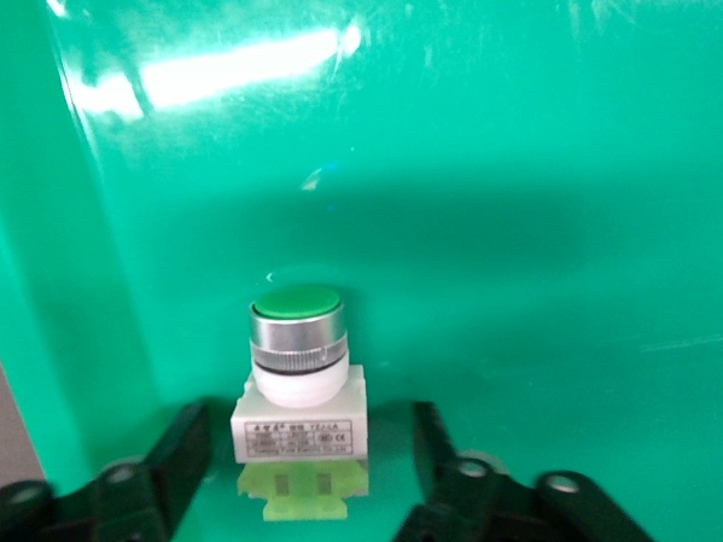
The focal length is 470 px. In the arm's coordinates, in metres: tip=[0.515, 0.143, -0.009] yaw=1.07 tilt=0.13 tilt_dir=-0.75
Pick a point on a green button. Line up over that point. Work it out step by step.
Green button: at (301, 302)
Going straight down, the gripper lands at: (311, 442)
Gap right in the image ≈ 0.001 m
Gap up in the image ≈ 0.056 m
Image right, in the arm's axes = (cos(yaw), sin(yaw)) = (cos(1.07), sin(1.07)) = (0.480, 0.877)
Image up, in the arm's axes = (-sin(yaw), cos(yaw)) = (-0.877, 0.480)
Move = gap right × image right + gap up × image up = 0.001 × (0.480, 0.877) + 0.056 × (-0.877, 0.480) = (-0.049, 0.028) m
New position = tip + move = (0.515, 0.143) + (-0.049, 0.028) = (0.466, 0.171) m
Length of the move = √((-0.049)² + 0.028²) = 0.056 m
Already lined up (within 0.02 m)? 0.056 ≥ 0.02, so no
